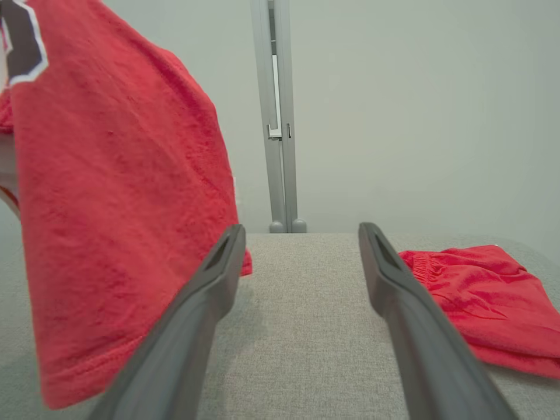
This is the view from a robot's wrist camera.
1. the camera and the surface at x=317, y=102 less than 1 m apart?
Yes
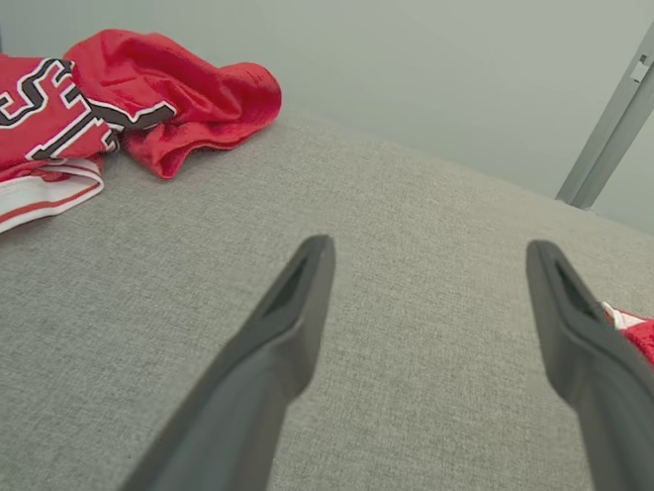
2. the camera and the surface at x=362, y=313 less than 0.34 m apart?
Yes
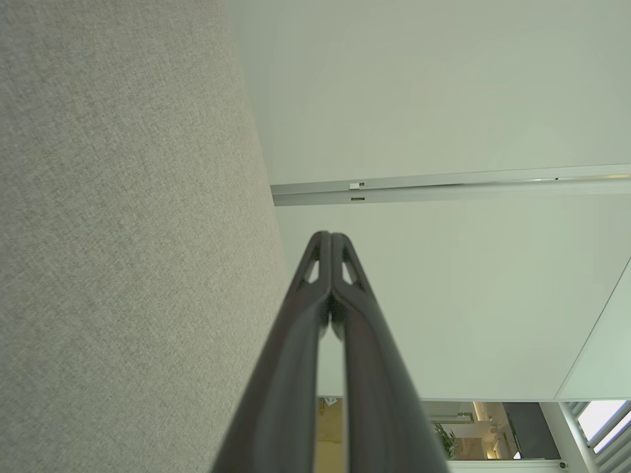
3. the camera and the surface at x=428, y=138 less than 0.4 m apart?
No
